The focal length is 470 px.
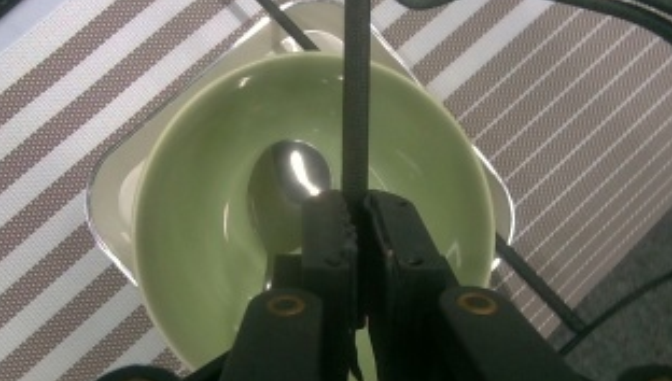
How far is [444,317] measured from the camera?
0.225 ft

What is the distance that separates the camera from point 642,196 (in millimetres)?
268

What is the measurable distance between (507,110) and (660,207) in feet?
0.407

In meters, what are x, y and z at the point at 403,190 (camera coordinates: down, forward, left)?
(0.000, 0.202, -0.029)

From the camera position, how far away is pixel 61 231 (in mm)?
205

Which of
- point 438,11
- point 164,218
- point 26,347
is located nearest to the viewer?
point 164,218

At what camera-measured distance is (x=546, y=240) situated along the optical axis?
24.3 cm

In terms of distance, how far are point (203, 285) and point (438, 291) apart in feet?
0.423

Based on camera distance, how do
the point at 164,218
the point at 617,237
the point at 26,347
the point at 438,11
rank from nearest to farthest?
1. the point at 164,218
2. the point at 26,347
3. the point at 438,11
4. the point at 617,237

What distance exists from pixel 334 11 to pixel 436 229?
0.116 m

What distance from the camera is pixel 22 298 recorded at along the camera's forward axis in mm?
201

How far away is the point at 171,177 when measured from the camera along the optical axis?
0.526 ft

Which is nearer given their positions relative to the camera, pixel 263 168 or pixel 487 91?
pixel 263 168

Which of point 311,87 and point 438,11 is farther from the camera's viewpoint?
point 438,11

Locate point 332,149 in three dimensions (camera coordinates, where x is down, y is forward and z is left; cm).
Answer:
(-1.8, 21.0, 0.2)

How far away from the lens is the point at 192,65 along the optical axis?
0.711ft

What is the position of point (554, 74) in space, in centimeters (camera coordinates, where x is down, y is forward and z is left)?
(-5.9, 24.3, -11.0)

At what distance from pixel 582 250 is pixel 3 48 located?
0.304 m

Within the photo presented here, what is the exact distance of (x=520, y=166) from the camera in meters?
0.238

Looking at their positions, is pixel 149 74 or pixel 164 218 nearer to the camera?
pixel 164 218

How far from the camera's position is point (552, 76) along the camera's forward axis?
0.798 feet

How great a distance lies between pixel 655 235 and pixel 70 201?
111.3cm
